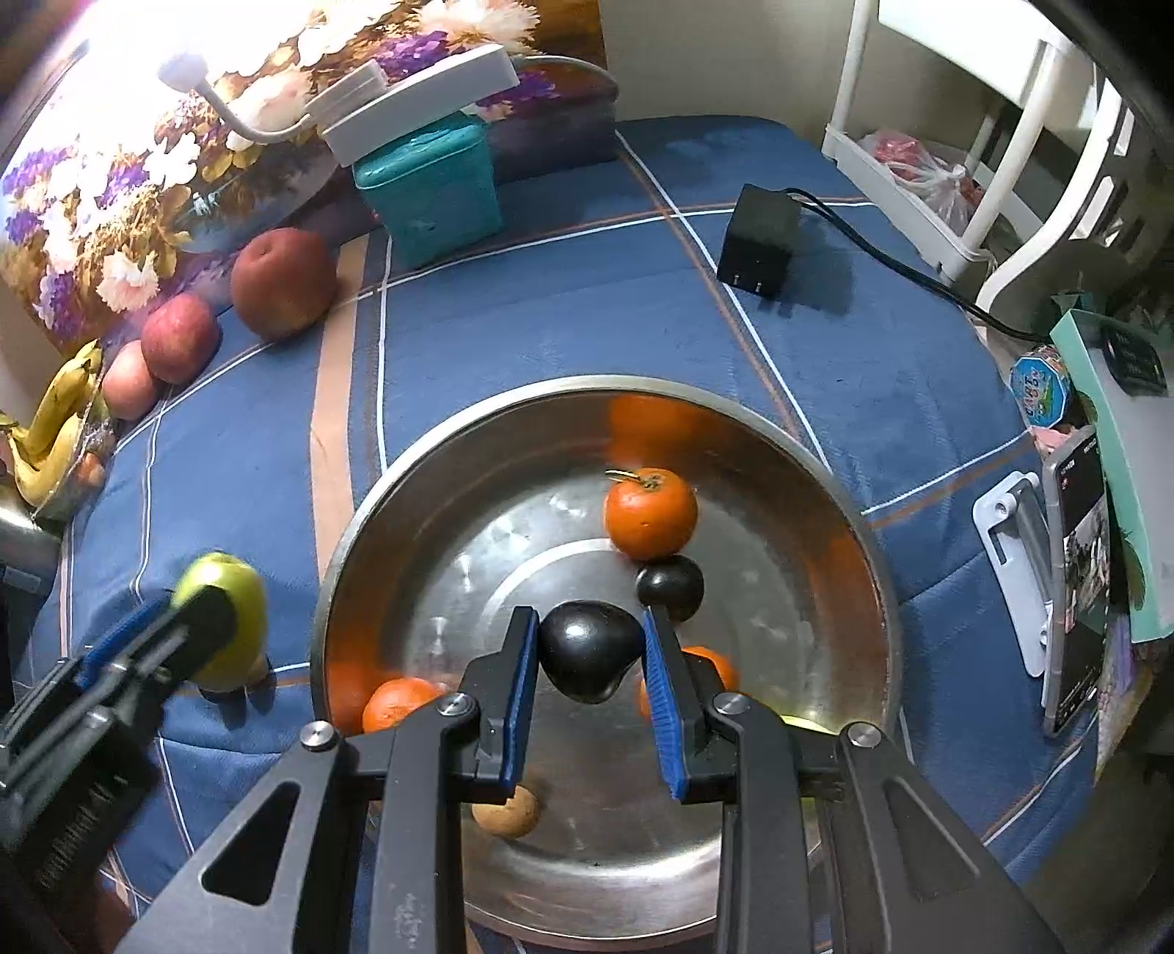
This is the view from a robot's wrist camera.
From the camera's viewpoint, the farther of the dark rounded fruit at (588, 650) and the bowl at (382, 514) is the bowl.
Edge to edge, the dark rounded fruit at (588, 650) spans 2.6 cm.
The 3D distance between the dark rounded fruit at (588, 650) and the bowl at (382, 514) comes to 11.2 cm.
